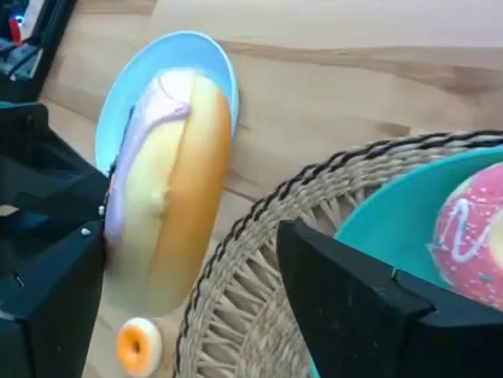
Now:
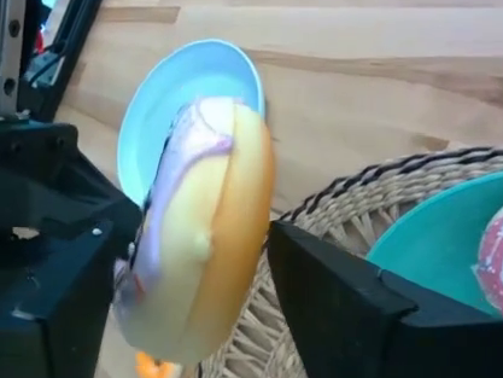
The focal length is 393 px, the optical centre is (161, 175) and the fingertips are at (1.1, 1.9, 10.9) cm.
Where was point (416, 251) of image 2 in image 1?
[379, 232]
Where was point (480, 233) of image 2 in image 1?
[436, 213]
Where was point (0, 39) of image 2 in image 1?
out of view
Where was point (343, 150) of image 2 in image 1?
[312, 138]
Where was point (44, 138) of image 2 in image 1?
[14, 117]
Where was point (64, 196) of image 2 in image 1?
[37, 172]
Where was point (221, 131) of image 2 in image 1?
[179, 98]
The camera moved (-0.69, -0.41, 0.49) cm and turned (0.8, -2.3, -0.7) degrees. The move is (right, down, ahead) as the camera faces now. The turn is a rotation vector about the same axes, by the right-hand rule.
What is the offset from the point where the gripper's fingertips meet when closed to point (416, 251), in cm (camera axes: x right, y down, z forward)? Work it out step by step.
Same point in image 1: (379, 232)
Lens distortion: small, but there's too little parallax to triangulate reliably
Depth: about 21.5 cm
Right of the camera: about 14.2 cm
Down from the camera: about 4.2 cm
Offset = (right, down, depth) - fingertips = (14.2, 4.2, 21.5) - (1.1, 1.9, 10.9) = (13.1, 2.3, 10.6) cm
If I closed now, would that point be between the fingertips? no
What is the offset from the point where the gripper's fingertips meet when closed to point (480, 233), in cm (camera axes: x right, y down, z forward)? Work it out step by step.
Same point in image 1: (436, 213)
Lens distortion: small, but there's too little parallax to triangulate reliably
Depth: about 20.1 cm
Right of the camera: about 16.6 cm
Down from the camera: about 3.0 cm
Offset = (right, down, depth) - fingertips = (16.6, 3.0, 20.1) - (1.1, 1.9, 10.9) = (15.5, 1.1, 9.2) cm
If I closed now, would that point be between the fingertips? no
